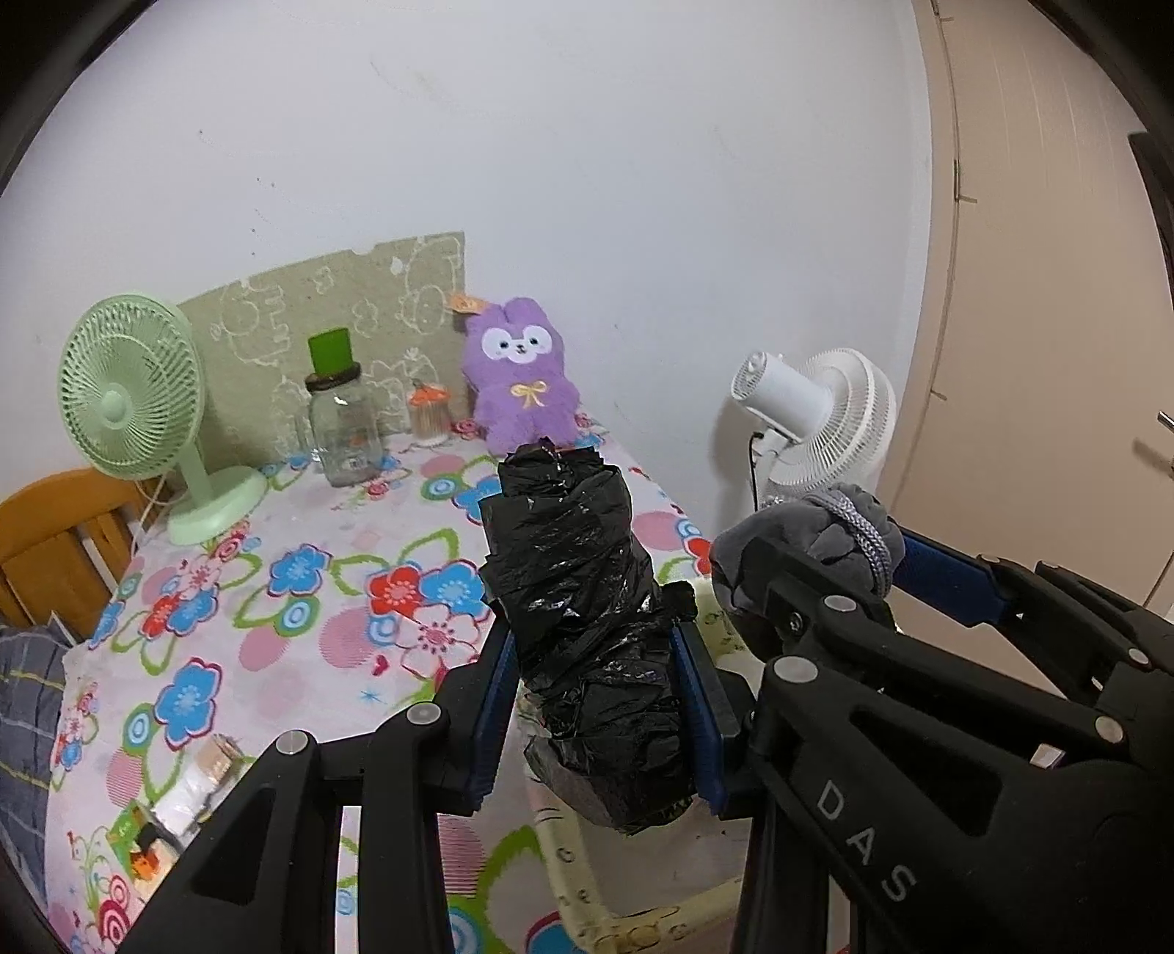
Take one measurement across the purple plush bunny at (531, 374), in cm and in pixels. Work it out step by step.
Physical size ≈ 11.7 cm
Endpoints: (474, 387), (564, 367)
Size in pixels = √((564 − 474)² + (387 − 367)²) = 92 px
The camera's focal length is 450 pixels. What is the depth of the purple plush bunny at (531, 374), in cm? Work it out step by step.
Depth = focal length × physical size ÷ size in pixels = 450 × 11.7 ÷ 92 = 57.2 cm
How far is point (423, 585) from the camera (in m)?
0.36
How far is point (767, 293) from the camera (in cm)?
71.8
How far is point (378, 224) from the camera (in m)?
0.46
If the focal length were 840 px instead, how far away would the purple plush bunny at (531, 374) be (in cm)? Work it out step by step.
Depth = focal length × physical size ÷ size in pixels = 840 × 11.7 ÷ 92 = 106.8 cm
